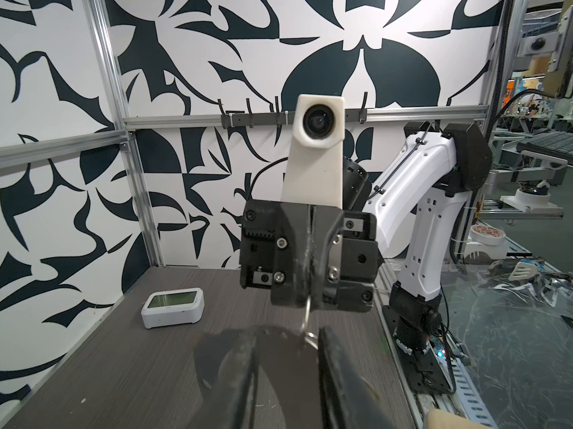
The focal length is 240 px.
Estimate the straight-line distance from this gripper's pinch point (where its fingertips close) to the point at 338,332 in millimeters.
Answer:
538

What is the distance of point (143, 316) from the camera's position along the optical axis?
585 millimetres

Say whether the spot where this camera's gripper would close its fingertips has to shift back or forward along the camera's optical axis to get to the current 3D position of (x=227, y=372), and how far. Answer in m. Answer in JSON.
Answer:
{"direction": "back", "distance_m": 0.025}

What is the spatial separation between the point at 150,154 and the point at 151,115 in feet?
0.372

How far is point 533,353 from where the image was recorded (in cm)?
51.1

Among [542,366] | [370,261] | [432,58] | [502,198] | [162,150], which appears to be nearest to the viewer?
[370,261]

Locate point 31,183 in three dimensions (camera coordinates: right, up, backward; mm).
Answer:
(-530, 60, -497)

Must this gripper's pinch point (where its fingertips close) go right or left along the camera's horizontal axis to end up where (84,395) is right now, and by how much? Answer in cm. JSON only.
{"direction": "left", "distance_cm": 38.4}

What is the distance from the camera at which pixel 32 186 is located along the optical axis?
499 millimetres

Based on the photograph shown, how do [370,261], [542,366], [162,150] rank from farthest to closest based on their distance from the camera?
[162,150] → [542,366] → [370,261]

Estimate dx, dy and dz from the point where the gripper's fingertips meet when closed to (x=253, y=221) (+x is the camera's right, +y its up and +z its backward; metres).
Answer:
(-0.023, 0.043, -0.082)

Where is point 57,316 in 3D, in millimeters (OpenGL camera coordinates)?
(-522, -218, -556)

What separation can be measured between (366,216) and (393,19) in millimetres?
632

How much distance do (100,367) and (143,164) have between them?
1.711ft

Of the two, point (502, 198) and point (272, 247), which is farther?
point (502, 198)

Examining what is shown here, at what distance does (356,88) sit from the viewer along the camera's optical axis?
0.642 m

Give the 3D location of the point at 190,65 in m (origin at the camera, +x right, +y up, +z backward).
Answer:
(-0.267, 0.387, -0.651)

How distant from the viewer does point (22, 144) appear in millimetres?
465

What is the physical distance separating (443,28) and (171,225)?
0.957 m

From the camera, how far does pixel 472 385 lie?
0.460 meters

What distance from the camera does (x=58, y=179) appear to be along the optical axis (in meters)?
0.549

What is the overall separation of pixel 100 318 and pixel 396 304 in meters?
0.755

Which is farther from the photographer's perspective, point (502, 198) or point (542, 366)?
point (502, 198)

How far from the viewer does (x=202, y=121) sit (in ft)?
2.248

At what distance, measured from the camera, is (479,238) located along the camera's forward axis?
78.0cm

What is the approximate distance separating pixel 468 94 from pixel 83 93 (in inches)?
39.44
